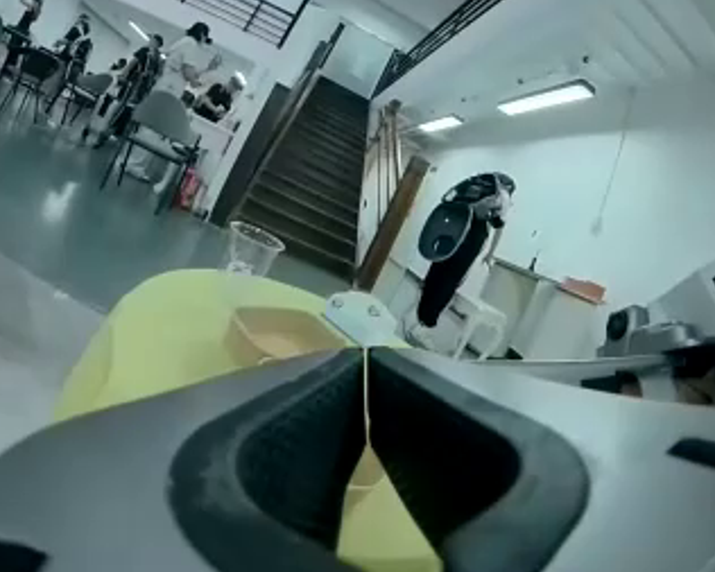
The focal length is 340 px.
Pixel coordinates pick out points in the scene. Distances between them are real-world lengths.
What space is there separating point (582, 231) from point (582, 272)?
0.35m

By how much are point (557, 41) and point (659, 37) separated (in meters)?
0.82

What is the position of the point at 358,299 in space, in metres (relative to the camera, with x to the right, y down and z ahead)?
(0.002, 0.028, 0.701)

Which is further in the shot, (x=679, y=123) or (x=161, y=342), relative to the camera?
(x=679, y=123)

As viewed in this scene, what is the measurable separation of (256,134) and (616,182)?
2932 mm

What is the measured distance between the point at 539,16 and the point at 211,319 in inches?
109.75

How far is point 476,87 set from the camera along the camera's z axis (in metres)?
3.39

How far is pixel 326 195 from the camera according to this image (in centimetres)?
374.2

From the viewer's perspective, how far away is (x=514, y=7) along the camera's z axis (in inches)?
76.00

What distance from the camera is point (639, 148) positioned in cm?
204.8

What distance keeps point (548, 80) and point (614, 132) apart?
2.822ft

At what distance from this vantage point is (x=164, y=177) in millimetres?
2757

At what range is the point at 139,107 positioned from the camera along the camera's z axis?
1.80 meters

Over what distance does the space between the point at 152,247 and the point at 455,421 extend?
2.11 meters

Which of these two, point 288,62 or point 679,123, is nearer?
point 679,123

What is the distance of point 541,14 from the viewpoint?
173.7 cm

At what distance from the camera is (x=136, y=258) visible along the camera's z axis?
5.286 feet

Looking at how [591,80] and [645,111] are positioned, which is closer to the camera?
[645,111]

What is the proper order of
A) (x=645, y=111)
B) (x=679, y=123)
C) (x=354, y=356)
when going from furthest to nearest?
(x=645, y=111)
(x=679, y=123)
(x=354, y=356)

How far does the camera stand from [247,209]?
118.64 inches

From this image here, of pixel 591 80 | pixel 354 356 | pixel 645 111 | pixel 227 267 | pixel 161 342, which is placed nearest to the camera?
pixel 354 356

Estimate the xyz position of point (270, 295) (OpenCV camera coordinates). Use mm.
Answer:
(-173, 22, 690)

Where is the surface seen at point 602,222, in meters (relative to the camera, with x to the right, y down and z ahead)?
(1.911, -0.390, 2.303)
